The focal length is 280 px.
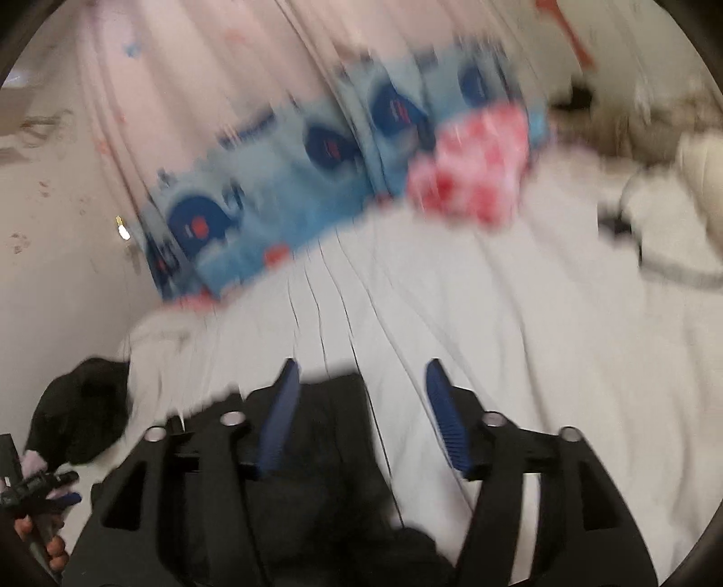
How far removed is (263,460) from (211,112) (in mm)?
1003

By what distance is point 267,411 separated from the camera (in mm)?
84

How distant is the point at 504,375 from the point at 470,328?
0.301ft

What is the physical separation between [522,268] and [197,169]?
94.9 centimetres

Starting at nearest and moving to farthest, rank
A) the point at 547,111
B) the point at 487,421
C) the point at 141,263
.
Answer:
the point at 487,421, the point at 547,111, the point at 141,263

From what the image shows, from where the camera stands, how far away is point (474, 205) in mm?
538

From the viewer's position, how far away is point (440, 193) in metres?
0.588

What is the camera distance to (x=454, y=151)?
2.257ft

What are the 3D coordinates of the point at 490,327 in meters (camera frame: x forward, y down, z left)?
(0.332, 0.040, -0.167)

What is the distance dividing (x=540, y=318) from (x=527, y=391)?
100 millimetres

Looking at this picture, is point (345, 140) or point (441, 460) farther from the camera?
point (345, 140)

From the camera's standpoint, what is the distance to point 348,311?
0.526 m

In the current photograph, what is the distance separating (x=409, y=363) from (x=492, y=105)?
988mm

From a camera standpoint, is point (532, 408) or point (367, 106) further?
point (367, 106)

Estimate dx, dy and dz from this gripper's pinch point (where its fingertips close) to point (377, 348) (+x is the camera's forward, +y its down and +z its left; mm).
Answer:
(285, 41, -26)

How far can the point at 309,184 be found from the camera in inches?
33.59

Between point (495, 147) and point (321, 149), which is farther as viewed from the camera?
point (321, 149)

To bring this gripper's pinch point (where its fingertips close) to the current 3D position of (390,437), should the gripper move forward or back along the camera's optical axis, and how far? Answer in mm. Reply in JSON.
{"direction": "forward", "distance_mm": 158}

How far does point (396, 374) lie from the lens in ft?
1.173

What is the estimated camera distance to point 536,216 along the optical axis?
1.527ft

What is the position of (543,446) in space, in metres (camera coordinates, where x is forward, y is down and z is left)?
(0.061, 0.045, -0.054)

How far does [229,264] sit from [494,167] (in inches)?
33.43

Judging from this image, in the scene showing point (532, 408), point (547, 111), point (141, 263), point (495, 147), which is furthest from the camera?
point (141, 263)

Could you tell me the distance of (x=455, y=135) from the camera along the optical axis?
68.7 centimetres

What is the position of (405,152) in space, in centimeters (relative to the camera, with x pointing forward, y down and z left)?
(76.5, -43.5, -13.6)

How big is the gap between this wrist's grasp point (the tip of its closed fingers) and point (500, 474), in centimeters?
8.4

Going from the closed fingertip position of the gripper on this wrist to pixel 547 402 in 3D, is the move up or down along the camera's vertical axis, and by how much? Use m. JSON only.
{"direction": "down", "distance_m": 0.067}
